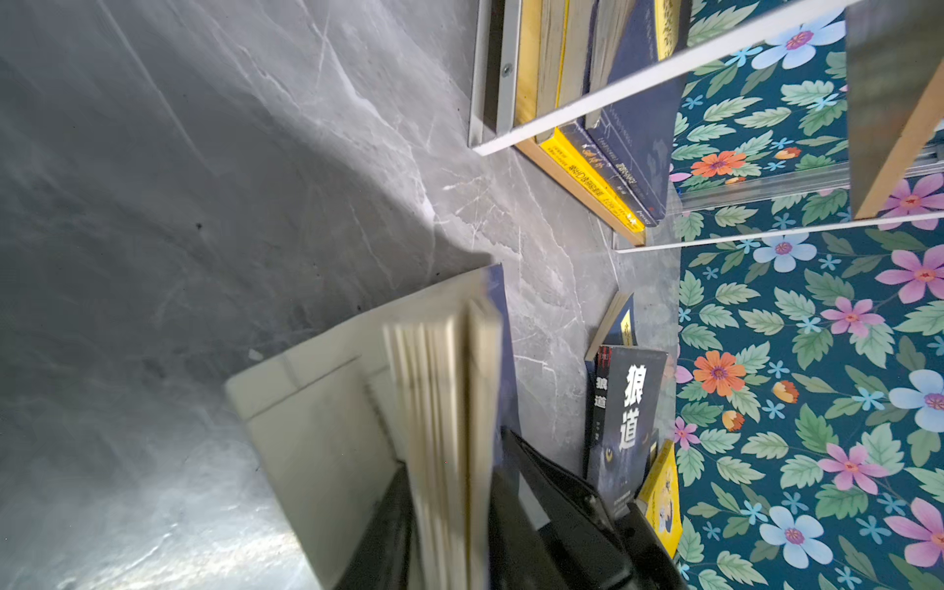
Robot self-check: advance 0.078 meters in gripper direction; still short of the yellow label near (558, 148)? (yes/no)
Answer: Yes
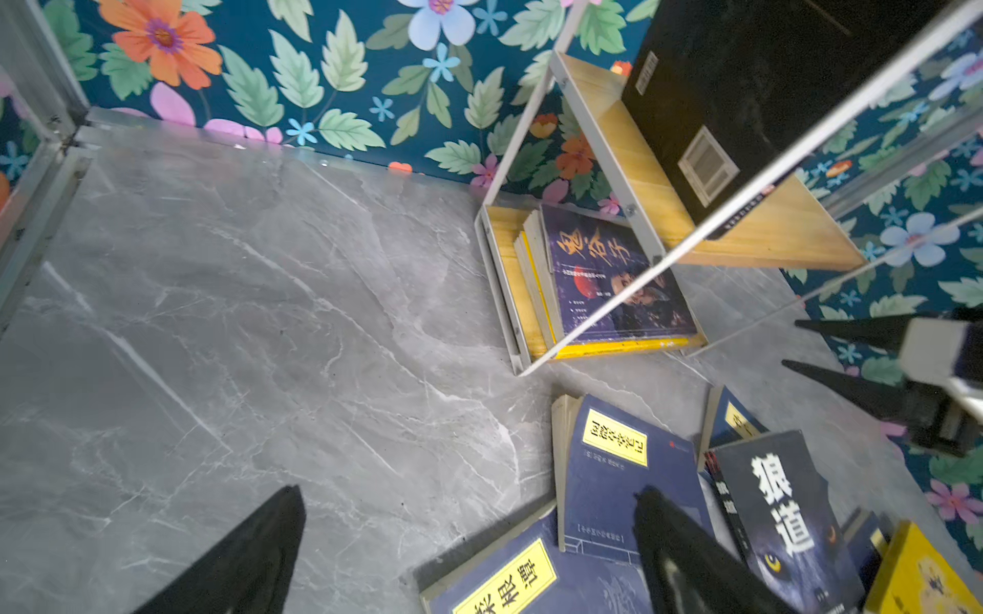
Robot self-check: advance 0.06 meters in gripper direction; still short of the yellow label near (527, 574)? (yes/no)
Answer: Yes
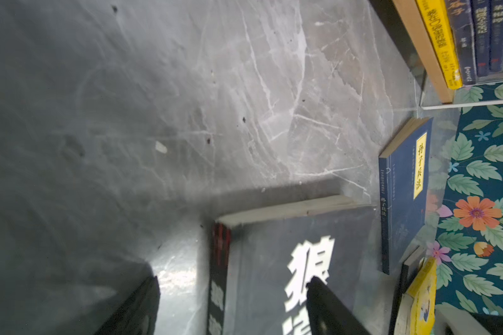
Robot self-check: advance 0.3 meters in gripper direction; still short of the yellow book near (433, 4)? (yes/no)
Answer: No
